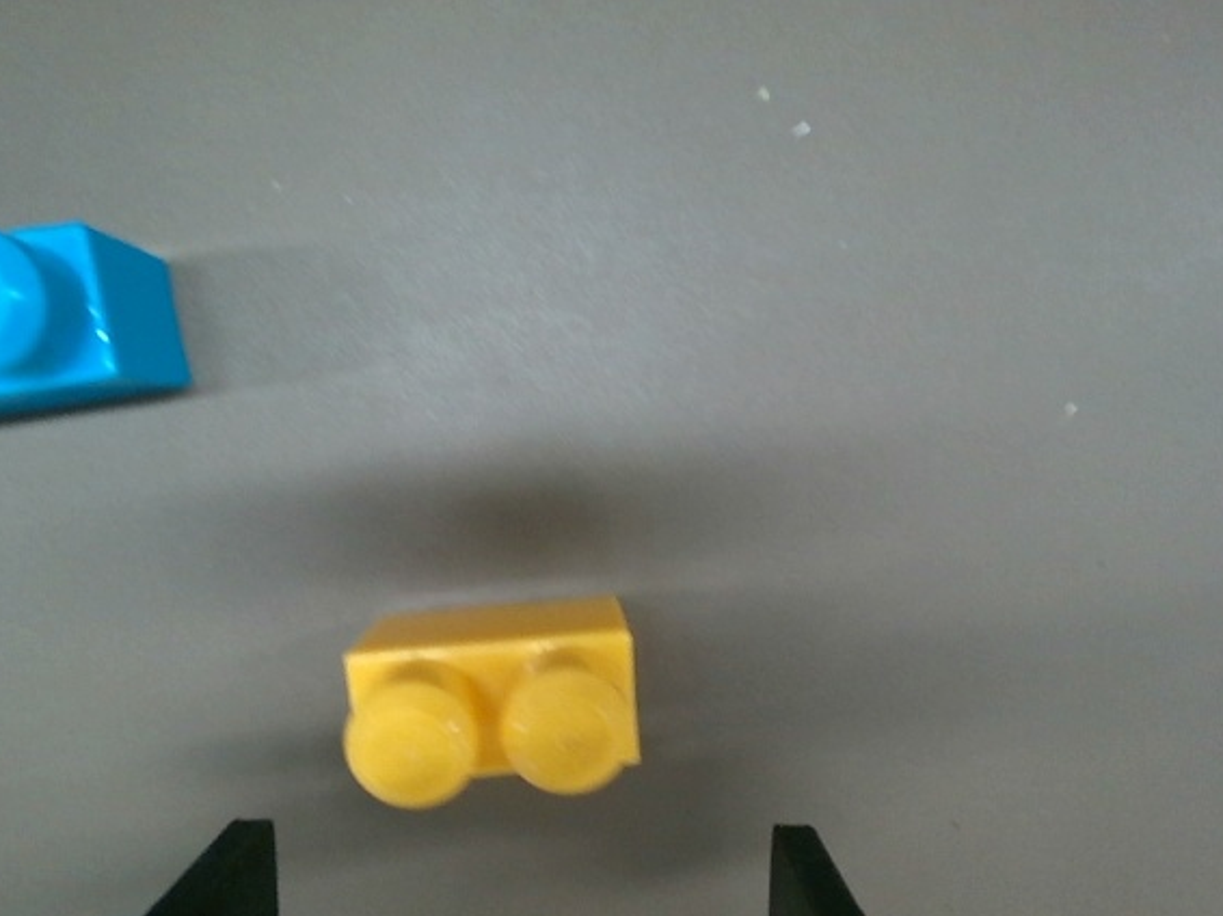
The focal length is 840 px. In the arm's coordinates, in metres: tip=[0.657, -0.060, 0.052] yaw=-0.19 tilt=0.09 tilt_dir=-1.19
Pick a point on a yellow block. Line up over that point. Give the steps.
Yellow block: at (478, 690)
Going straight down, the gripper lands at: (530, 725)
Gap right in the image ≈ -0.011 m
Gap up in the image ≈ 0.023 m
Image right, in the arm's axes = (cos(yaw), sin(yaw)) = (cos(-0.19), sin(-0.19)) = (0.982, -0.189)
Image up, in the arm's axes = (-sin(yaw), cos(yaw)) = (0.189, 0.982)
Move = gap right * image right + gap up * image up = -0.011 * (0.982, -0.189) + 0.023 * (0.189, 0.982) = (-0.006, 0.025) m
New position = tip + move = (0.657, -0.060) + (-0.006, 0.025) = (0.651, -0.035) m
Distance to move = sqrt((-0.006)^2 + 0.025^2) = 0.026 m
Lined up before moving (within 0.02 m)? 0.026 >= 0.02, so no
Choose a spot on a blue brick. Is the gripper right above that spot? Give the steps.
Blue brick: at (27, 320)
Going straight down, the gripper lands at: (530, 725)
Gap right in the image ≈ -0.089 m
Gap up in the image ≈ 0.102 m
Image right, in the arm's axes = (cos(yaw), sin(yaw)) = (cos(-0.19), sin(-0.19)) = (0.982, -0.189)
Image up, in the arm's axes = (-sin(yaw), cos(yaw)) = (0.189, 0.982)
Move = gap right * image right + gap up * image up = -0.089 * (0.982, -0.189) + 0.102 * (0.189, 0.982) = (-0.068, 0.117) m
New position = tip + move = (0.657, -0.060) + (-0.068, 0.117) = (0.589, 0.057) m
Distance to move = sqrt((-0.068)^2 + 0.117^2) = 0.135 m
Lined up (within 0.02 m)? 0.135 >= 0.02, so no
